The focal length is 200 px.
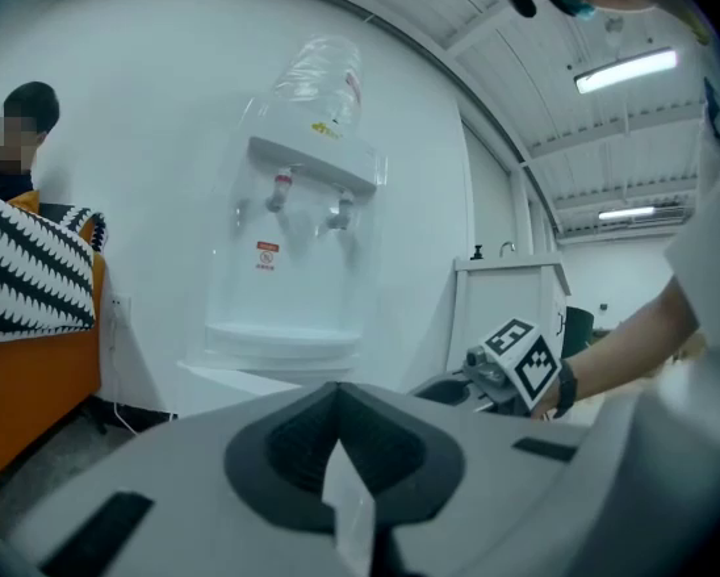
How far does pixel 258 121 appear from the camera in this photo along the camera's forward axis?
9.26 inches

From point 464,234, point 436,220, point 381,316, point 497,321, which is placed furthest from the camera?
point 464,234

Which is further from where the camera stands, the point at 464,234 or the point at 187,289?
the point at 464,234

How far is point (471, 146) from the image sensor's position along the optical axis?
1.66 metres

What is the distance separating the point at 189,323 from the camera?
0.20 metres

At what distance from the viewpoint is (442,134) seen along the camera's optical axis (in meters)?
1.06

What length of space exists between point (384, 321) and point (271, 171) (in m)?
0.61

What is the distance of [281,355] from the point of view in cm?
25.9

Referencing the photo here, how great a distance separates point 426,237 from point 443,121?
3.220ft

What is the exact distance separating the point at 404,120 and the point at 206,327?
49.03 inches

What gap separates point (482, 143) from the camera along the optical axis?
185.9cm

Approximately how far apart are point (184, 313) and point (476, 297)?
45.73 inches

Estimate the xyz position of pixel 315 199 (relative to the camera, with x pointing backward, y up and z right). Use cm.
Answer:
(-32.7, 15.9, -7.6)

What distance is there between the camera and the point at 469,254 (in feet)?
3.65

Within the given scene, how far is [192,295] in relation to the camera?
0.666 ft

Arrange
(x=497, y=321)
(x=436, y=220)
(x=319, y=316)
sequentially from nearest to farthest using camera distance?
(x=319, y=316), (x=497, y=321), (x=436, y=220)

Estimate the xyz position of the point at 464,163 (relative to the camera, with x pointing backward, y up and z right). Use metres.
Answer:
(-1.174, 0.857, 0.739)

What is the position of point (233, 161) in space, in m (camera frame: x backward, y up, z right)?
(-0.229, 0.192, -0.184)

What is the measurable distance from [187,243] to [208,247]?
0.34m

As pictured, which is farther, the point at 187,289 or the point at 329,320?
the point at 187,289

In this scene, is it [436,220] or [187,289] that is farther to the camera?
[436,220]

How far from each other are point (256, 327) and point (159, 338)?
0.41m

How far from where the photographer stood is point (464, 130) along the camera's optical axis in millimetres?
1626
